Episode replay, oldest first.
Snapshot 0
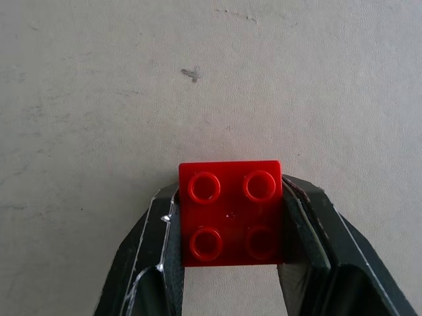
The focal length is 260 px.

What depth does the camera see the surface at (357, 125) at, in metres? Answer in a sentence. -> The surface at (357, 125) sits about 0.115 m away.
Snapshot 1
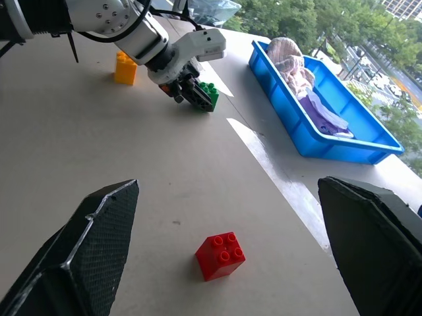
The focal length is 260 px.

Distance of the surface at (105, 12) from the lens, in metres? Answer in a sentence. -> The surface at (105, 12) sits about 0.278 m away.
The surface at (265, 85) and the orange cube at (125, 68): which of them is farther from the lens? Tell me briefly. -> The surface at (265, 85), I'd say.
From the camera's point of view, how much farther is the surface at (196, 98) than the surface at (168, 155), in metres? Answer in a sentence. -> It's 0.059 m deeper.
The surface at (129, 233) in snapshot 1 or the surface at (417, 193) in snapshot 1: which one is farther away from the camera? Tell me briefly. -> Probably the surface at (417, 193) in snapshot 1.
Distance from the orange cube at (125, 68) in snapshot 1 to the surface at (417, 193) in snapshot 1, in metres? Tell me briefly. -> 0.606 m or so.
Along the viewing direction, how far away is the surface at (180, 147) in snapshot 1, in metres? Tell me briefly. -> 0.363 m from the camera.
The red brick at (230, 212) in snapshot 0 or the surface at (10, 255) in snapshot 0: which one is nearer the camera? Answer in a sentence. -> It looks like the red brick at (230, 212) in snapshot 0 is nearer.
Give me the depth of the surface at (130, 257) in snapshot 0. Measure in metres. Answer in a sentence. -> The camera is 0.061 m from the surface at (130, 257) in snapshot 0.
